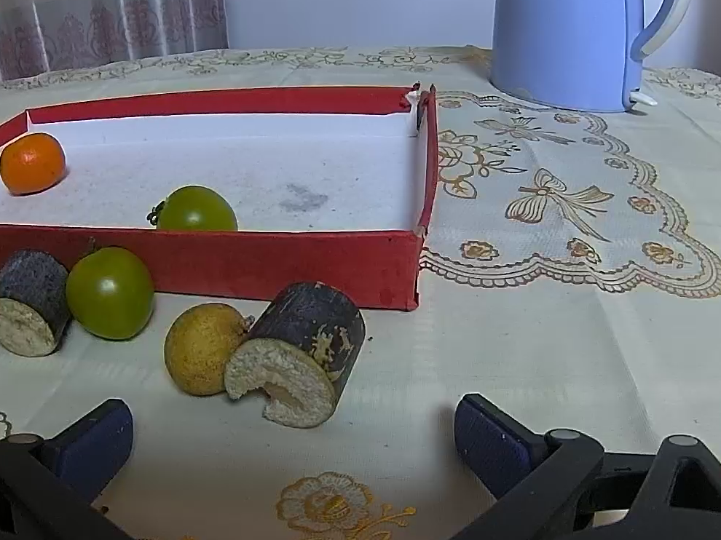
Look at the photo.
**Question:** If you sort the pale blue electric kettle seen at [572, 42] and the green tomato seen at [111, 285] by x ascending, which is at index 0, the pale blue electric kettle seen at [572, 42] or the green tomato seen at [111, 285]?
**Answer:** the green tomato

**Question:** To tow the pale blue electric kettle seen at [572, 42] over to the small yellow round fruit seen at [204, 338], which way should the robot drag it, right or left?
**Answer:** left

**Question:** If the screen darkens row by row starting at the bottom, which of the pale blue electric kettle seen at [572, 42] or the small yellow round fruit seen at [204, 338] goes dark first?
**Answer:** the small yellow round fruit

